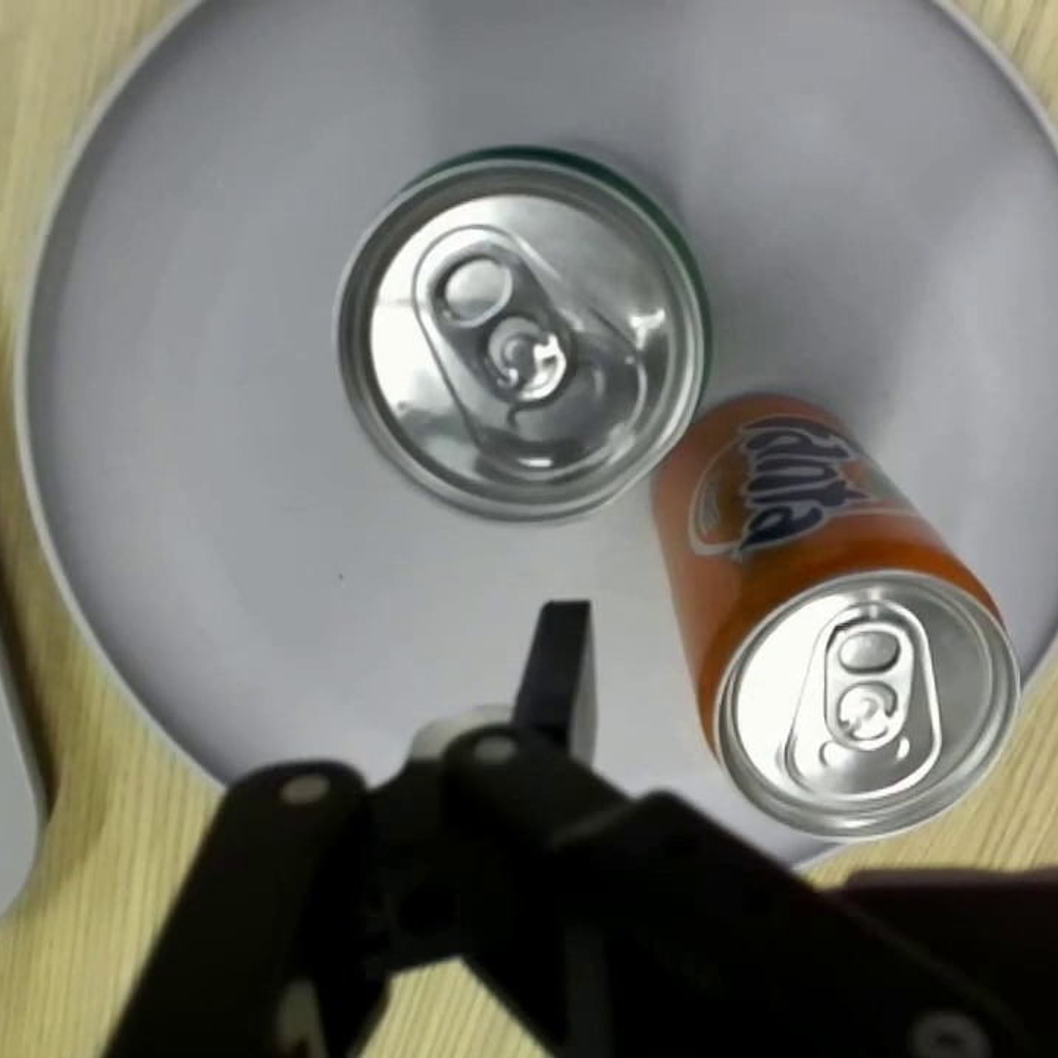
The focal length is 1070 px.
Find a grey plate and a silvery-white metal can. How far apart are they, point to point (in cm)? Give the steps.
Grey plate: at (301, 607), depth ~ 28.3 cm
Silvery-white metal can: at (525, 321), depth ~ 15.6 cm
Difference in the image plane ~ 9.4 cm
Depth difference = 28.3 - 15.6 = 12.7 cm
Total distance = sqrt(difference in the image plane**2 + depth difference**2) = sqrt(9.4**2 + 12.7**2) = 15.8 cm
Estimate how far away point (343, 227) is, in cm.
24.9
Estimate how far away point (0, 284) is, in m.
0.25
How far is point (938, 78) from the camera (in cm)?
24.2
